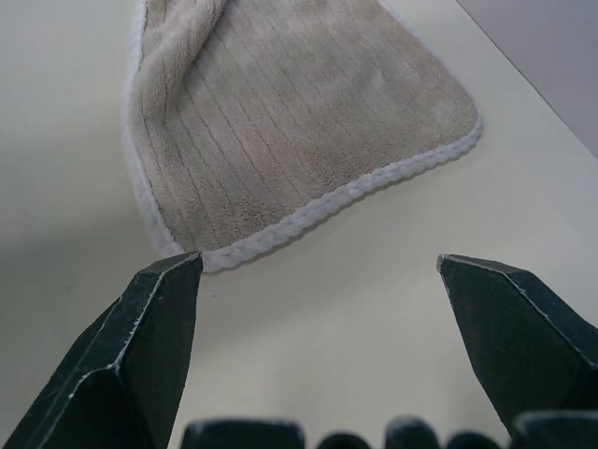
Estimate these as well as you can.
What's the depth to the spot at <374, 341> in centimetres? Looks like 16.7 cm.
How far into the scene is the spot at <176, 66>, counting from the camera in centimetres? 21.4 cm, roughly.
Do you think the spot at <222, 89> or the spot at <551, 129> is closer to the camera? That would be the spot at <222, 89>.
